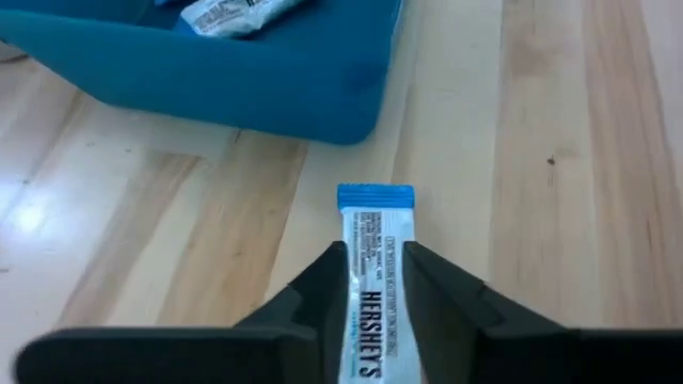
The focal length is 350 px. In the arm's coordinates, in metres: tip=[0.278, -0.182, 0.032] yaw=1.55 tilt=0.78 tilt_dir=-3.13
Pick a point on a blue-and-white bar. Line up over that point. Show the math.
Blue-and-white bar: at (375, 280)
Going straight down, the gripper lands at: (373, 267)
Gap right in the image ≈ 0.000 m
Gap up in the image ≈ -0.004 m
Image right, in the arm's axes = (cos(yaw), sin(yaw)) = (cos(1.55), sin(1.55)) = (0.021, 1.000)
Image up, in the arm's axes = (-sin(yaw), cos(yaw)) = (-1.000, 0.021)
Move = gap right * image right + gap up * image up = 0.000 * (0.021, 1.000) + (-0.004) * (-1.000, 0.021) = (0.004, 0.000) m
Target = tip + move = (0.278, -0.182) + (0.004, 0.000) = (0.282, -0.182) m
Distance to move = sqrt(0.004^2 + 0.000^2) = 0.004 m
Lined up before moving (within 0.02 m)? 0.004 < 0.02, so yes
